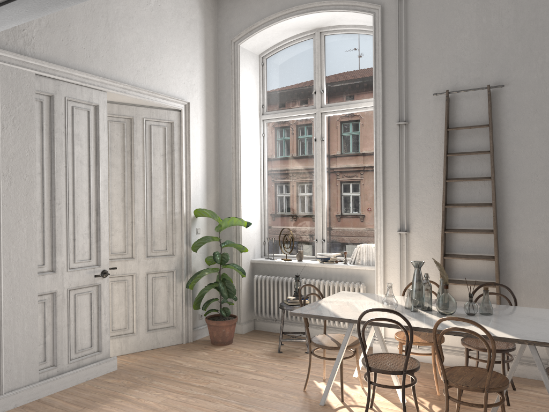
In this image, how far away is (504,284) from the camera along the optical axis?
15.0 feet

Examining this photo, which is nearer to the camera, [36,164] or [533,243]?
[36,164]

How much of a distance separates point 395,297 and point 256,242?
8.09 feet

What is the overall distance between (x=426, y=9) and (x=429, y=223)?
7.27 feet

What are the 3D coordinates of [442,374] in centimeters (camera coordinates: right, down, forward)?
(114, 112, 323)

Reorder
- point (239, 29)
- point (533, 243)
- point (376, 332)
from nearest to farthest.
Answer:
point (376, 332)
point (533, 243)
point (239, 29)

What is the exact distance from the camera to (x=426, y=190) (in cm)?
496

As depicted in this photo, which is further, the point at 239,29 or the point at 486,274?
the point at 239,29

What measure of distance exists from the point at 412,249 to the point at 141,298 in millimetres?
3062

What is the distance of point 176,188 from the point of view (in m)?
5.69

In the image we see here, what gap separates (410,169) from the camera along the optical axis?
504 centimetres

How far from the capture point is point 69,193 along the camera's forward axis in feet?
14.6

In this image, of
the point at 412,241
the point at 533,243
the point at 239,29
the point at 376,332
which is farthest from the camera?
the point at 239,29

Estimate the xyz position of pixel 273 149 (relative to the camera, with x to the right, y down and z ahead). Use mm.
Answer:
(-18, -822, 6499)

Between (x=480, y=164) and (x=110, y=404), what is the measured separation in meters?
4.04

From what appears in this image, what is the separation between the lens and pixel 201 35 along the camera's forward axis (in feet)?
19.9

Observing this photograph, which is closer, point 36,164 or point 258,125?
point 36,164

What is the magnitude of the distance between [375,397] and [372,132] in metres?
3.09

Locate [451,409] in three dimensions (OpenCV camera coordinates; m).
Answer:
(1.42, 1.60, 3.81)

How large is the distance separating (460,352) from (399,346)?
0.92 m

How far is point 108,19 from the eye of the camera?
4799mm

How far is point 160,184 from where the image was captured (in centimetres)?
559

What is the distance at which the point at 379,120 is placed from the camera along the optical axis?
5197mm
